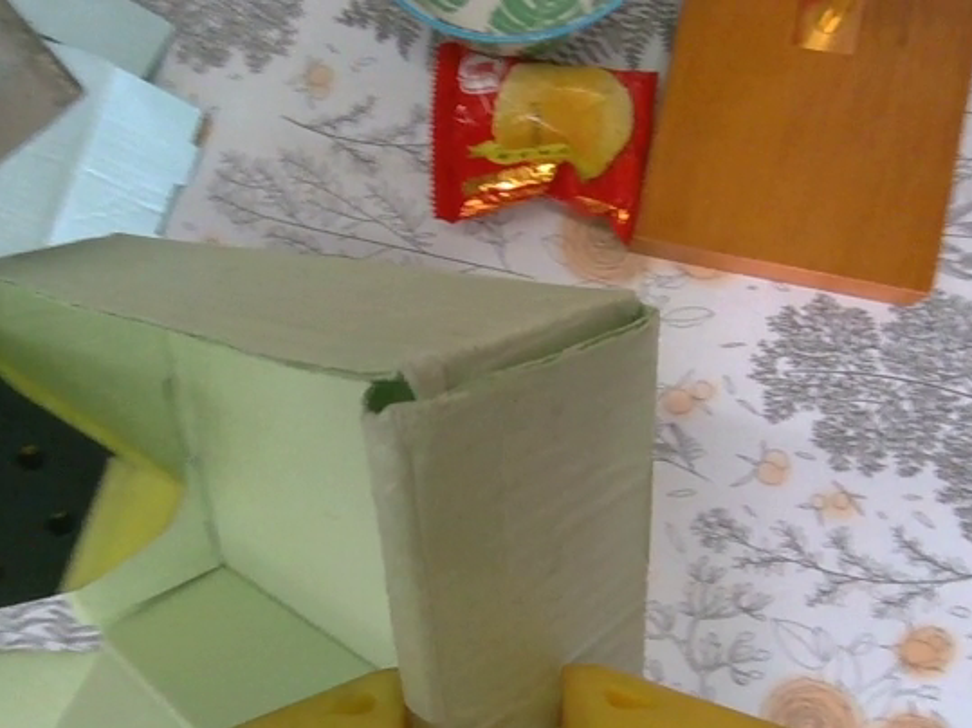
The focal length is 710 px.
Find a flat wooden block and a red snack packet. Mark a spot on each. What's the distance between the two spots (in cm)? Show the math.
Flat wooden block: at (810, 136), depth: about 28.4 cm
Red snack packet: at (531, 136), depth: about 29.4 cm
Gap in the image plane: about 11.3 cm
Depth gap = 29.4 - 28.4 = 1.0 cm
Total distance = sqrt(gap in the image plane^2 + depth gap^2) = sqrt(11.3^2 + 1.0^2) = 11.3 cm
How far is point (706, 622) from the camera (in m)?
0.290
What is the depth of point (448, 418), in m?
0.067
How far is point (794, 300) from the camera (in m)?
0.297
